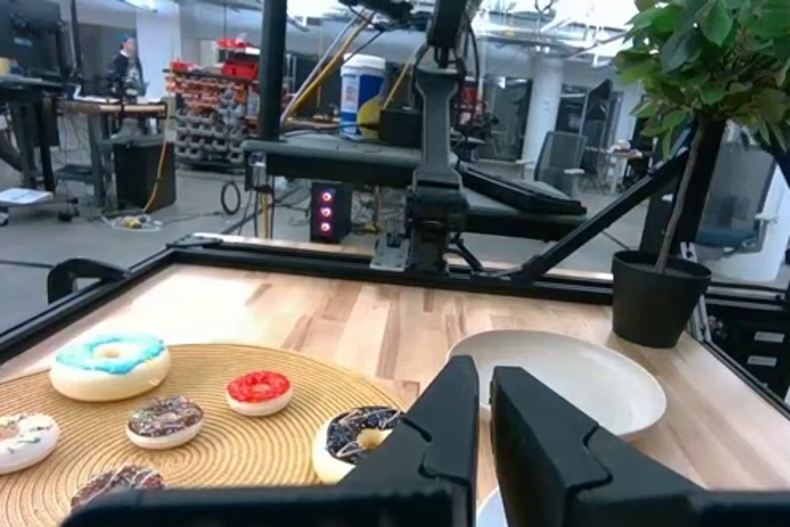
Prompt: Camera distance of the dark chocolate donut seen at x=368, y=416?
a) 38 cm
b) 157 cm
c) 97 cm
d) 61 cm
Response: a

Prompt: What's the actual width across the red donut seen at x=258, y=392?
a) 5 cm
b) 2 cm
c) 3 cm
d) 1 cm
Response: a

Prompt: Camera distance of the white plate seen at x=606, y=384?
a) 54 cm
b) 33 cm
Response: a

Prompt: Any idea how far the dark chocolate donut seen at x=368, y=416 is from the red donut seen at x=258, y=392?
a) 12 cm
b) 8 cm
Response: a

